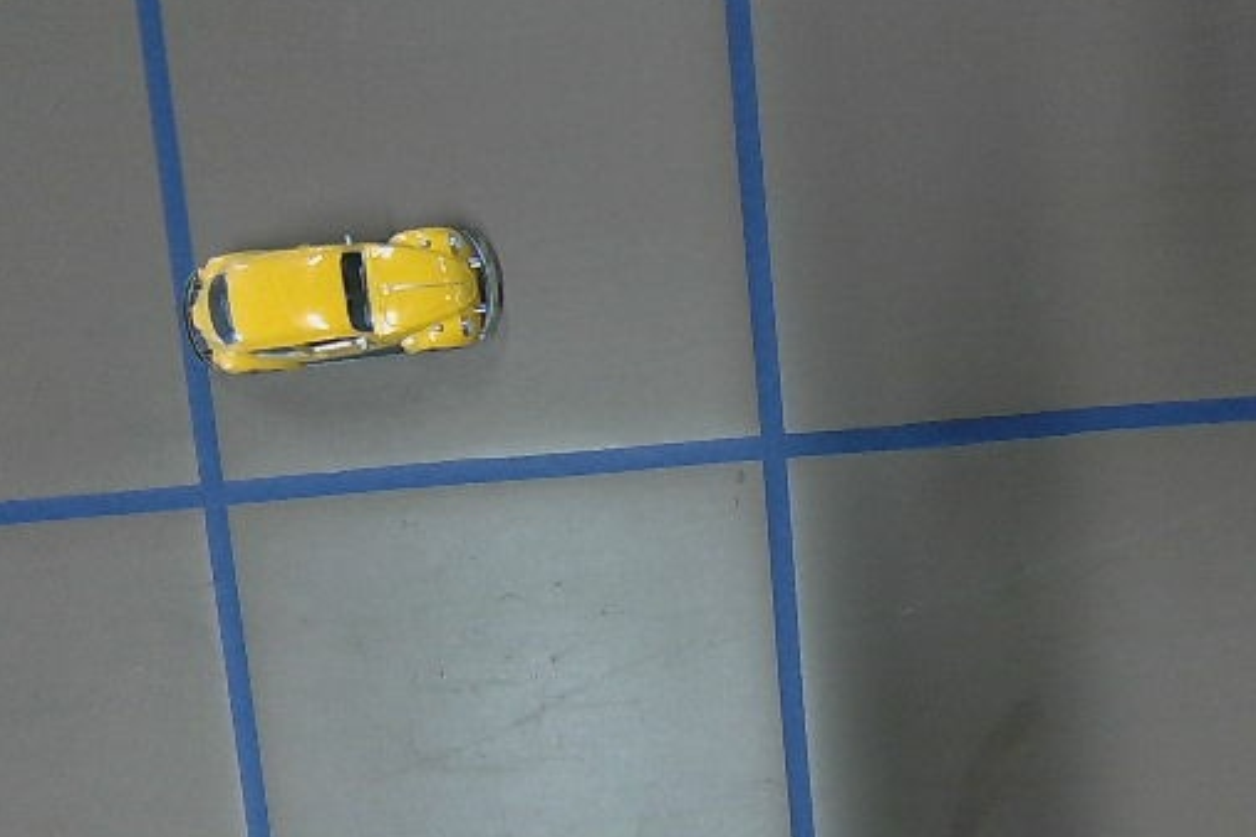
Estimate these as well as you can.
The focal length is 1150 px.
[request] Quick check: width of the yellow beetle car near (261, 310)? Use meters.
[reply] ~0.044 m.
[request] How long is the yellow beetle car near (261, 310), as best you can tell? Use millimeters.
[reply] ~128 mm.
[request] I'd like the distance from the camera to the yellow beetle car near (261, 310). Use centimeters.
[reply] ~44.4 cm.
